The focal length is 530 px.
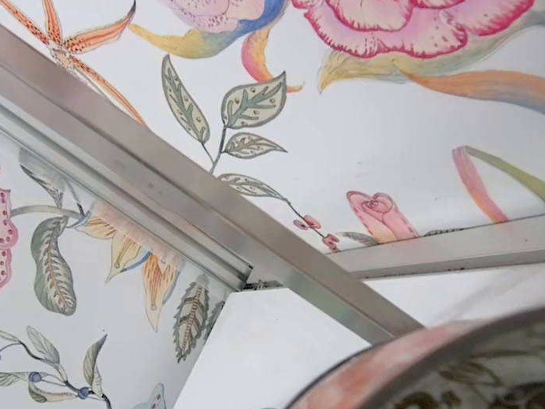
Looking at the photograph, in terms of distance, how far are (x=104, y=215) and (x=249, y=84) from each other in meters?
0.32

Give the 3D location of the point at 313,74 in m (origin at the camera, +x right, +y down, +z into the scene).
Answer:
(0.021, -0.068, 0.327)

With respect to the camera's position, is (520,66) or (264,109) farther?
(264,109)

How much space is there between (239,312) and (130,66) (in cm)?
26.0

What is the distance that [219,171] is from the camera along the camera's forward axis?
0.48m

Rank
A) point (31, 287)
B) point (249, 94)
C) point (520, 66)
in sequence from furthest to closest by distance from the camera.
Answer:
point (31, 287), point (249, 94), point (520, 66)

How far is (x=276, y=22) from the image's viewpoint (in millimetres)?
310

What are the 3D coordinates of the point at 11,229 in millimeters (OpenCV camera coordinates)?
(-292, 26, 558)

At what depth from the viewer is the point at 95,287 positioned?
590mm

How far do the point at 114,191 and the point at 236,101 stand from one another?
259 millimetres

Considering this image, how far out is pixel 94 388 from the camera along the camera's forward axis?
57.1cm

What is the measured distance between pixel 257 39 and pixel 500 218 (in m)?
0.18

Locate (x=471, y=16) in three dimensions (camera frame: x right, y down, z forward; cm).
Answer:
(8.3, -7.3, 25.5)

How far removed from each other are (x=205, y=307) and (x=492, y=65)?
0.46 meters

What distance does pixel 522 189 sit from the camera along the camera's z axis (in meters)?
0.32

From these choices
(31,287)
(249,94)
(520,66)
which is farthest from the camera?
(31,287)

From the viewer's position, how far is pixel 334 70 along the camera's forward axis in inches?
12.49

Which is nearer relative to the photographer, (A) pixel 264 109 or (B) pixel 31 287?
(A) pixel 264 109

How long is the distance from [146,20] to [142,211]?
271mm

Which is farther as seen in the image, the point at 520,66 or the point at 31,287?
the point at 31,287

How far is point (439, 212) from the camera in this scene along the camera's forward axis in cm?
36.9

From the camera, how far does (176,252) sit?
642 mm

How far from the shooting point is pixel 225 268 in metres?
0.64
